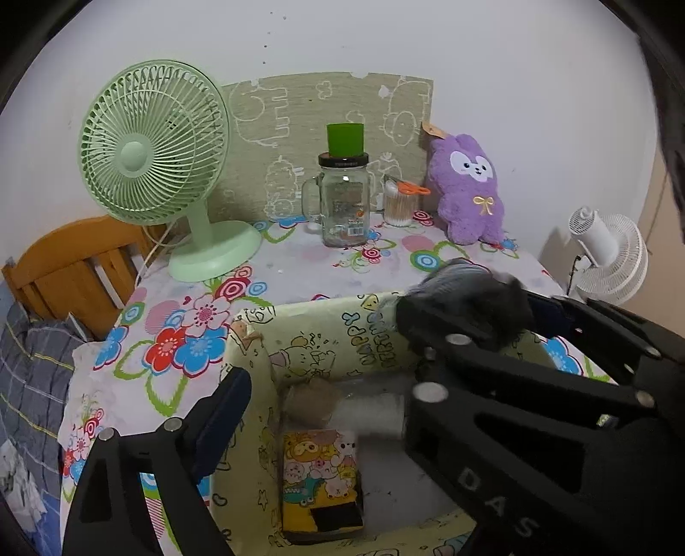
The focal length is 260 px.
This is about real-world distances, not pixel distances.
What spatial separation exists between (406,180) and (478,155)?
15.8 centimetres

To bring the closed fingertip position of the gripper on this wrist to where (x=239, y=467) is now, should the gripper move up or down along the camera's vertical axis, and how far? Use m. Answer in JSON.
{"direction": "down", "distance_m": 0.047}

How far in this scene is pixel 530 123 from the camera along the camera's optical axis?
1.276ft

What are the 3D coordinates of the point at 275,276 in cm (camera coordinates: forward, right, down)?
(35.9, -9.7, -3.2)

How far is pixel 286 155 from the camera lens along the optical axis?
0.427 m

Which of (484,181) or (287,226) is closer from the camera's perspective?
(484,181)

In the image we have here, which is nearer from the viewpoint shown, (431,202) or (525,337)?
(525,337)

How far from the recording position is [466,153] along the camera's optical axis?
38.7 cm

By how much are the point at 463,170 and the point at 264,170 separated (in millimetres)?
360

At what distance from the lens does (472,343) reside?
7.3 centimetres

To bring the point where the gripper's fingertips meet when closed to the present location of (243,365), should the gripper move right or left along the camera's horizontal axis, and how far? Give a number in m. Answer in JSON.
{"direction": "left", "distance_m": 0.060}

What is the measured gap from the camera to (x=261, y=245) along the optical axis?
0.425 metres

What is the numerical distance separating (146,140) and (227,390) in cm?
27.1

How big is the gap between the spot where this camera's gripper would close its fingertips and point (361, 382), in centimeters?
8.9

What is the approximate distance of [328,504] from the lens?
12.7cm

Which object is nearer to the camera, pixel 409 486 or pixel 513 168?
pixel 409 486

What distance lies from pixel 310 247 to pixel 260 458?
33.7cm

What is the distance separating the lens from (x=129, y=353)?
249 millimetres

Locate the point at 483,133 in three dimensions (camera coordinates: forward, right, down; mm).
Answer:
(417, 291, -349)

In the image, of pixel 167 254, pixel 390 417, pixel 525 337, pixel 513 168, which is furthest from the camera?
pixel 513 168

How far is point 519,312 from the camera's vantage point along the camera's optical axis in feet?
0.342

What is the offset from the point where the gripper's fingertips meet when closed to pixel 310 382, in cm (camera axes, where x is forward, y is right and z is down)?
(6.9, -2.7, 3.1)

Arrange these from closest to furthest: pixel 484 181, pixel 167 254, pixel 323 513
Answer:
pixel 323 513 < pixel 484 181 < pixel 167 254

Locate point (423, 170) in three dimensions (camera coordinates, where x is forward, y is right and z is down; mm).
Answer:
(471, 159, -260)

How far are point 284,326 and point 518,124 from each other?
0.635m

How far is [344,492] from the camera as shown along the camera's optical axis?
0.436 feet

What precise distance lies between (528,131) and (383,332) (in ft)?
2.006
